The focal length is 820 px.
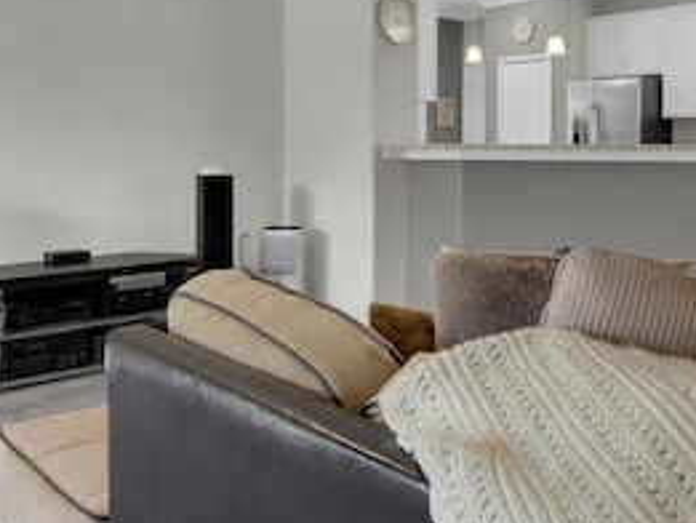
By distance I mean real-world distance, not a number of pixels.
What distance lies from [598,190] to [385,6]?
5.00ft

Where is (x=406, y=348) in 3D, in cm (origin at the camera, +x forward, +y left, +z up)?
(185, -13, -18)

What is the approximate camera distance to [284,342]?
1116mm

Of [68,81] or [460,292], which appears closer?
[460,292]

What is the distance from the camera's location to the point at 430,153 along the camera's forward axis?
14.2ft

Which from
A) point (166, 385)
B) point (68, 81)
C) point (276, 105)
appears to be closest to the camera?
point (166, 385)

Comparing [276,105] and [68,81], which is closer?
[68,81]

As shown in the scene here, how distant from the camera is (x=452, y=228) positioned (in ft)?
14.4

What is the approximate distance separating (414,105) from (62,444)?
11.1 ft

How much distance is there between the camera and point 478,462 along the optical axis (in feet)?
2.35

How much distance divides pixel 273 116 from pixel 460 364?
4.26 m

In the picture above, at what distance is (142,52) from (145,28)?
133mm

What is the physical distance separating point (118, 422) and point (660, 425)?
861 millimetres

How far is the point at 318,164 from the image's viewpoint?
480 cm

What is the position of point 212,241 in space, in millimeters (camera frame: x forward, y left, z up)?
(4280, 696, 121)

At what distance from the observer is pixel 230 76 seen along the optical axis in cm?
474

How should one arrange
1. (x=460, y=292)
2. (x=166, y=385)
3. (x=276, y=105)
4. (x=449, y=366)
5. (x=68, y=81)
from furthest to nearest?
(x=276, y=105) > (x=68, y=81) > (x=460, y=292) > (x=166, y=385) > (x=449, y=366)

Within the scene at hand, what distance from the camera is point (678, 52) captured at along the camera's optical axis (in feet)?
23.9

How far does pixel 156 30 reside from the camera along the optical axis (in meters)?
4.43

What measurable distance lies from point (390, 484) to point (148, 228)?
156 inches

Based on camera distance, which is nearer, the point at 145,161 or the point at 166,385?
the point at 166,385

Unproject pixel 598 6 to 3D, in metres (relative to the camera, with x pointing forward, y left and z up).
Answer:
(7.88, -2.53, 2.57)

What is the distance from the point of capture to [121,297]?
3.91 metres
